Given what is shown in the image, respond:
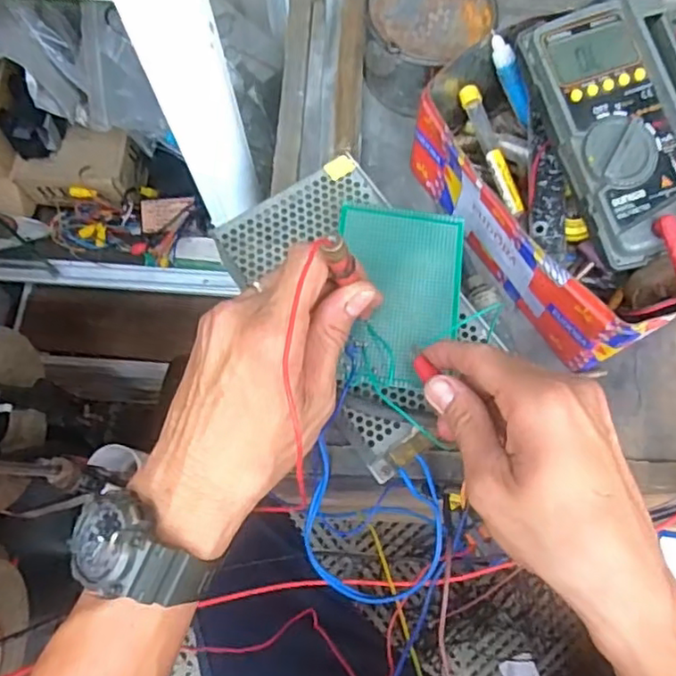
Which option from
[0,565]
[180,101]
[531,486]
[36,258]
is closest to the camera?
[531,486]

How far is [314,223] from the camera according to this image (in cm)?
42.1

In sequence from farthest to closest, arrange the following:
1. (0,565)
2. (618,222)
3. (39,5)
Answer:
(39,5) > (0,565) > (618,222)

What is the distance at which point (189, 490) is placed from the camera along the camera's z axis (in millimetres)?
300

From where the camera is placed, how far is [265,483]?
12.04 inches

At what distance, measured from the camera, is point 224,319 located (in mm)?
296

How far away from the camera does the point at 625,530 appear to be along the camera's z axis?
26.4cm

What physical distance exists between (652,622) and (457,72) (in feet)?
1.264

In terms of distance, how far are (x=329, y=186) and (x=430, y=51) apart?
15.0 cm

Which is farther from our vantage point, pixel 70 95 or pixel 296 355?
pixel 70 95

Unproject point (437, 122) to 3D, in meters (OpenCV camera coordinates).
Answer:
(0.069, -0.147, 0.424)

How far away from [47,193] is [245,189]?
0.402 meters

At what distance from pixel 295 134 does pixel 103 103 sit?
0.267 m

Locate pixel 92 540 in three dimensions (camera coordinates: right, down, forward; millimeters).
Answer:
(-118, 98, 299)

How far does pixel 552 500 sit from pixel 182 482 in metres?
0.173

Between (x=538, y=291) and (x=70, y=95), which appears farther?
(x=70, y=95)

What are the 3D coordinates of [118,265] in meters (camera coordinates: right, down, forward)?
(-0.264, -0.087, 0.759)

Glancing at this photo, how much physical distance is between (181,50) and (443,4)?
0.750 ft

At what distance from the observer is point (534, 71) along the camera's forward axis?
1.320ft

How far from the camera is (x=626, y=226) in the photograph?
37.2 cm

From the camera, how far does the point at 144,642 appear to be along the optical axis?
28.8cm

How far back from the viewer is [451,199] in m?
0.470

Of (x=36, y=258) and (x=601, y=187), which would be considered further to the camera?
(x=36, y=258)
